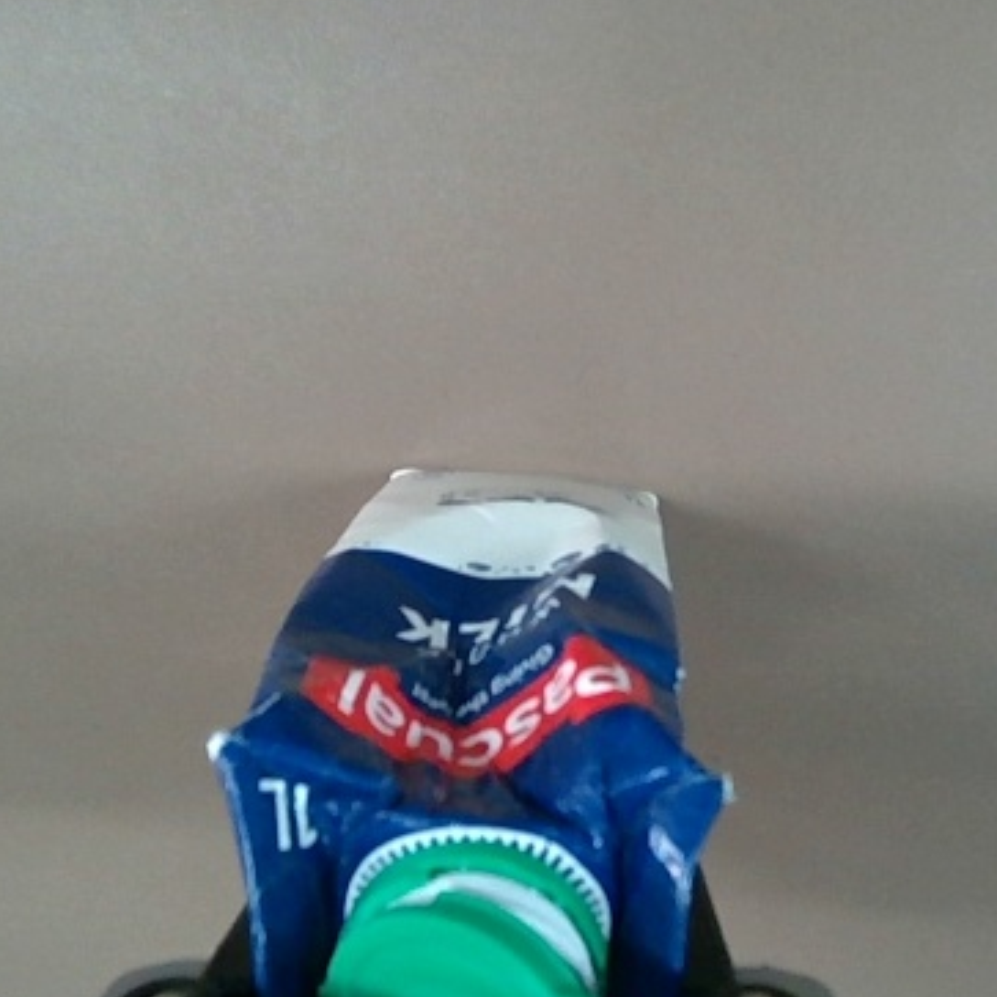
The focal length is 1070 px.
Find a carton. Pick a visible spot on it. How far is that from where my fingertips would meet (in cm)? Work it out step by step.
Where the fingertips would meet: at (494, 918), depth ≈ 16.4 cm
Carton: at (476, 696), depth ≈ 15.6 cm
Ahead = object depth - fingertip depth = 15.6 - 16.4 = -0.8 cm
Right of the fingertips ≈ -0.2 cm
Down from the fingertips ≈ -3.6 cm
Distance = √(ahead² + right² + down²) = √((-0.8)² + (-0.2)² + (-3.6)²) = 3.7 cm
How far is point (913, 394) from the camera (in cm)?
29.4
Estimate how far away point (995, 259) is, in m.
0.285
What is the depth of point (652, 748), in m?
0.129
